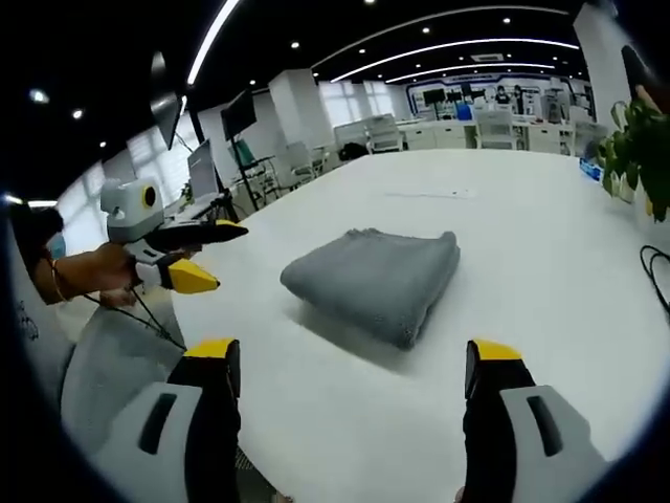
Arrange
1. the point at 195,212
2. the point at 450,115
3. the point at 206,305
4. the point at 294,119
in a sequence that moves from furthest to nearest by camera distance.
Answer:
the point at 450,115 → the point at 294,119 → the point at 195,212 → the point at 206,305

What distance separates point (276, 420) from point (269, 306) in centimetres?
18.1

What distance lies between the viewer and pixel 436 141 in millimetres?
2401

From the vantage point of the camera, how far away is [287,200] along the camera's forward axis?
82.6 cm

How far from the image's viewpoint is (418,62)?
4491 millimetres

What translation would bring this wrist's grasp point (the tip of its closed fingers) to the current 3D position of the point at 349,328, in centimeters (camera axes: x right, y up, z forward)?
(-0.8, -4.1, 11.6)

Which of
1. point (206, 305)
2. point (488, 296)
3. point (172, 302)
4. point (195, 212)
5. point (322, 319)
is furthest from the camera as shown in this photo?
point (195, 212)

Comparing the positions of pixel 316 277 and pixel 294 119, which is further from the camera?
pixel 294 119

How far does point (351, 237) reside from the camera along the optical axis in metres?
0.344

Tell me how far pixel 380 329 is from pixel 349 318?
1.52 inches

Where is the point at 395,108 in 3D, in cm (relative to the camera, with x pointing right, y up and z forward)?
(148.3, 415.4, 574.8)

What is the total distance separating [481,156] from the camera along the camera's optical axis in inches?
27.67

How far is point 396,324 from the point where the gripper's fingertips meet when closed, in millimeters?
67

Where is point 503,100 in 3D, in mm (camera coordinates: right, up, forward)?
(4041, 3741, 3728)

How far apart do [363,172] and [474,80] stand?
6465mm

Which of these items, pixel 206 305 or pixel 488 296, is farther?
pixel 206 305

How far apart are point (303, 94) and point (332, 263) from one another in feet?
16.127

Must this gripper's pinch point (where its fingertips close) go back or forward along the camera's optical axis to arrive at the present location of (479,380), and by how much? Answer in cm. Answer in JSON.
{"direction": "back", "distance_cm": 6.4}

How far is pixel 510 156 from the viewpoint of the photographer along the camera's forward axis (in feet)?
2.100

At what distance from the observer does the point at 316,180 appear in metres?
0.998

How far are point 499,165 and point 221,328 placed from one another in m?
0.869

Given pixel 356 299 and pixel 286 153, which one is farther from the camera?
pixel 286 153

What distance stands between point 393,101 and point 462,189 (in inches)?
270.08

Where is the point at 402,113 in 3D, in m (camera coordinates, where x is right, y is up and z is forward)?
(1.713, 4.011, 5.805)

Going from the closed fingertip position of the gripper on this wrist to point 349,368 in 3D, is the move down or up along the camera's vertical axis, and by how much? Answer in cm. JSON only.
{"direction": "down", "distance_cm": 6.8}

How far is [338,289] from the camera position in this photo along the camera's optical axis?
23.6 cm

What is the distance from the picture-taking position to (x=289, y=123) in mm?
4096
